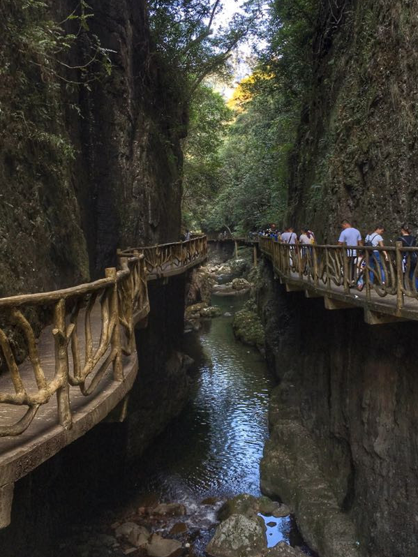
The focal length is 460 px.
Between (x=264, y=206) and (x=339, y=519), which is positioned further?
(x=264, y=206)

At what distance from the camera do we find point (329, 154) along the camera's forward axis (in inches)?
525

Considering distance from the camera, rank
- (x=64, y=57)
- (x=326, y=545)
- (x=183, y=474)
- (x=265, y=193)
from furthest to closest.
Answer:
1. (x=265, y=193)
2. (x=183, y=474)
3. (x=64, y=57)
4. (x=326, y=545)

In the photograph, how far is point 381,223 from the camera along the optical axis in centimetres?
1107

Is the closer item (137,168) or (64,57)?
(64,57)

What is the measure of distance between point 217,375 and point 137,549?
457 inches

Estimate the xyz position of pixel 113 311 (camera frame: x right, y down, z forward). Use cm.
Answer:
(-93, 32, 450)

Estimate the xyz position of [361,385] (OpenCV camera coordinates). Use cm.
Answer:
(336, 236, 1014)

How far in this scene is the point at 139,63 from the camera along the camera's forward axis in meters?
16.7

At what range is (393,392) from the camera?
8.83m

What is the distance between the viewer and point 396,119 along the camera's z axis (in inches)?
408

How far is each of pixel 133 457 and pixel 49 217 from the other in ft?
29.9

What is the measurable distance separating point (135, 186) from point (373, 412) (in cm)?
1024

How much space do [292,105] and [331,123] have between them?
33.1ft

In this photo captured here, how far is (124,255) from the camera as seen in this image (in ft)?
35.0

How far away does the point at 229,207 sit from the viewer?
4505cm

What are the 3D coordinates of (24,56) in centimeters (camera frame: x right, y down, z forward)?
(-318, -384, 791)

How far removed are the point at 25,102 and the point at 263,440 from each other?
12656 millimetres

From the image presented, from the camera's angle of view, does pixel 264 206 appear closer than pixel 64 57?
No

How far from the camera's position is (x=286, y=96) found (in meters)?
21.6

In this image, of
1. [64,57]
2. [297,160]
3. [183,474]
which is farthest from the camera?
[297,160]

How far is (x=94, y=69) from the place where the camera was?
14.1 m

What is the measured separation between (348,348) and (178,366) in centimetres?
911
